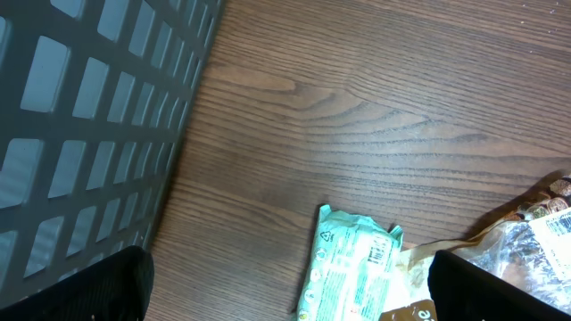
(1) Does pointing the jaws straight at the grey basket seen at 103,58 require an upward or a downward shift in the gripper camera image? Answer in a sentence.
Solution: In the gripper's camera frame, the direction toward the grey basket seen at 103,58 is up.
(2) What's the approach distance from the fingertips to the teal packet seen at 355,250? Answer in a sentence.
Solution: The remaining forward travel before the fingers are even with the teal packet seen at 355,250 is 12.6 cm.
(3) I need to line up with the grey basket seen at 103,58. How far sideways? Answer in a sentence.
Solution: The arm's lateral step to align the jaws with the grey basket seen at 103,58 is 8.2 cm to the left.
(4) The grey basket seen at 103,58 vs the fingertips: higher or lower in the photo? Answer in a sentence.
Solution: In the photo, the grey basket seen at 103,58 appears higher than the fingertips.
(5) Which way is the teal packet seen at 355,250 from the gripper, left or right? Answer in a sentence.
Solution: In this image, the teal packet seen at 355,250 sits on the gripper's right.
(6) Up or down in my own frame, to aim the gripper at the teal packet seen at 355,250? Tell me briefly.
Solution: Move down.
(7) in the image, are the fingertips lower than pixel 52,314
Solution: No.
